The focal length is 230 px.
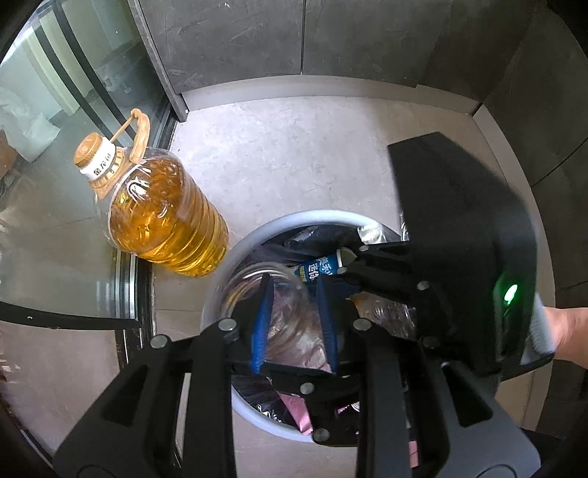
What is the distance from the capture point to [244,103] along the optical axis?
1.814 ft

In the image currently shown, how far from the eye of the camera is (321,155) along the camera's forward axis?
1.629ft

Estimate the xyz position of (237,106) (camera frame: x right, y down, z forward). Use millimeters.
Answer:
(-161, -356, 550)

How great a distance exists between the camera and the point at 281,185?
0.47m

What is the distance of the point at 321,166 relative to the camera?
19.20 inches

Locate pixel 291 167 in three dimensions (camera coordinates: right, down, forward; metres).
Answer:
(-0.008, -0.146, 0.486)

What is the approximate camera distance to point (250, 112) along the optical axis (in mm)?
541

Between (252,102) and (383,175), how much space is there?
403 mm

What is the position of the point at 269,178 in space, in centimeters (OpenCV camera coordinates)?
(-5.4, -11.7, 47.6)

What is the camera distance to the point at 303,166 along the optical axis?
0.49 meters

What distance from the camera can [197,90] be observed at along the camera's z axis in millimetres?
500

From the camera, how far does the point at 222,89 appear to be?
51.2 centimetres

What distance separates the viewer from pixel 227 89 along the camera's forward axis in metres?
0.52

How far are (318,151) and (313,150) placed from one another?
0.01 meters
